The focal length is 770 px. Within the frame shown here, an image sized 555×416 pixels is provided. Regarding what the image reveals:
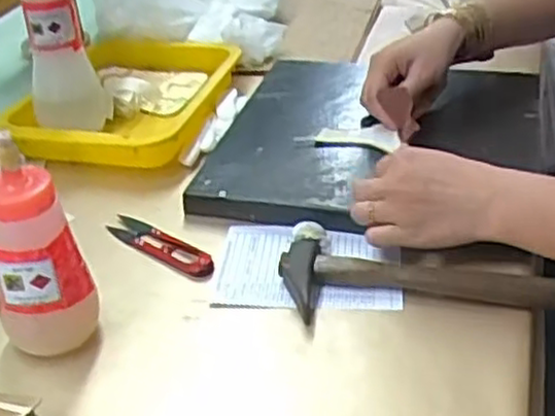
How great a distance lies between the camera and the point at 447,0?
1.117 meters

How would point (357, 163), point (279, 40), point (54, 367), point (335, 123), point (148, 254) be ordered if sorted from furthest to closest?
point (279, 40) > point (335, 123) > point (357, 163) > point (148, 254) > point (54, 367)

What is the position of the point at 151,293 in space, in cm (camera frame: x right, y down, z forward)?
(-9.6, 6.6, 58.8)

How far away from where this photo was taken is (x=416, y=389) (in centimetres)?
49.8

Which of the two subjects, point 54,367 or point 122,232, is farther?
point 122,232

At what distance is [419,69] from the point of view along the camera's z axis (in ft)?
2.329

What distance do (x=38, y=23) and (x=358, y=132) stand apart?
31.9cm

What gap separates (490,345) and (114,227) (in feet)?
1.067

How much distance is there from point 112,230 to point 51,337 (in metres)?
0.140

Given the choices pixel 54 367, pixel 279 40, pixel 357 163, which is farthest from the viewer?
pixel 279 40

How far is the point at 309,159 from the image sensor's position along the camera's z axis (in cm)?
70.0

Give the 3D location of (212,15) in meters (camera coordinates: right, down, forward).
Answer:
(-0.076, -0.225, 0.902)

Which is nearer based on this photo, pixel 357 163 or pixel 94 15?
pixel 357 163

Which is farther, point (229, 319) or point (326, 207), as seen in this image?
point (326, 207)

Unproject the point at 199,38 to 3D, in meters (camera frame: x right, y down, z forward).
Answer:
(-0.092, -0.200, 0.906)

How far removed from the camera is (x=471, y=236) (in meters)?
0.549

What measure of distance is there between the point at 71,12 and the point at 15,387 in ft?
1.259

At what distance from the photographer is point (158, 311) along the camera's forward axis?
57.2 centimetres

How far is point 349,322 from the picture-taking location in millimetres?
552

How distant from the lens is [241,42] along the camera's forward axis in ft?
2.978

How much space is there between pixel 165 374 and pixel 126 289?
0.308ft

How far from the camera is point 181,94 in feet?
2.806

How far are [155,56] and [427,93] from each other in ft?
1.095
